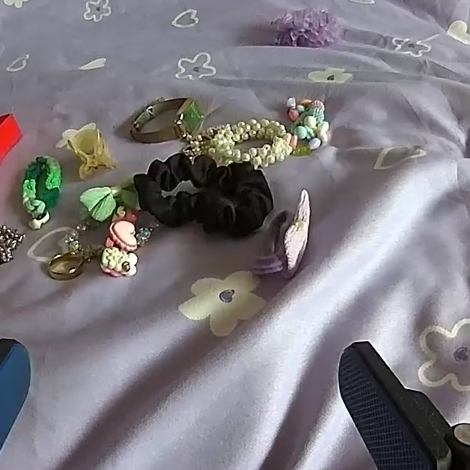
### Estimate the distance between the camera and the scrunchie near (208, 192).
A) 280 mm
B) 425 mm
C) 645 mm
A

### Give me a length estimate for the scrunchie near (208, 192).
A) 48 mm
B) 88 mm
B

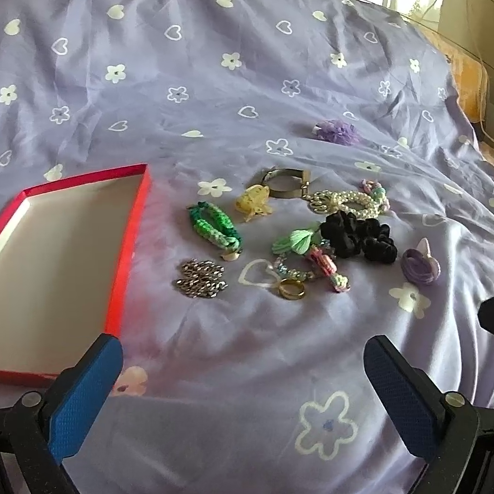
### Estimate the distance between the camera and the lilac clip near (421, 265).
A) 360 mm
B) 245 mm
B

